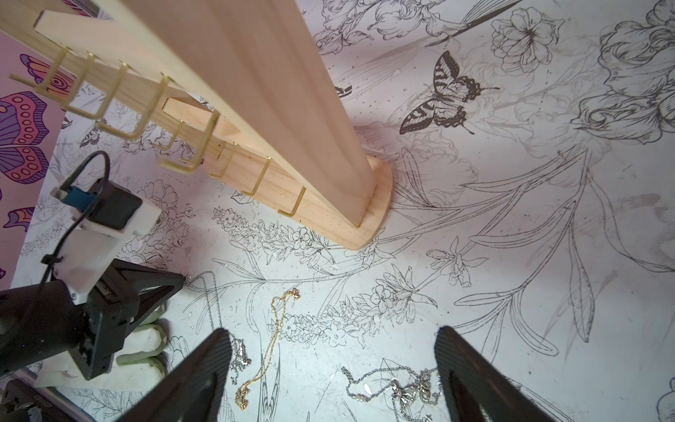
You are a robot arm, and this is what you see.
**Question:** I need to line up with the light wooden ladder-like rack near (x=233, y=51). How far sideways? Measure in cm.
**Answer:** Left by 2.8 cm

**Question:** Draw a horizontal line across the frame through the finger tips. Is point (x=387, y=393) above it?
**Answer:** No

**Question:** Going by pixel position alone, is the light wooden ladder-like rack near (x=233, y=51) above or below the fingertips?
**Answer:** Above

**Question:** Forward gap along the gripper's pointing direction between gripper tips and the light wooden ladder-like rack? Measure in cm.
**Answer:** Approximately 1.4 cm

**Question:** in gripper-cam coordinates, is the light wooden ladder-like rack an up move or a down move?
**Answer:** Up

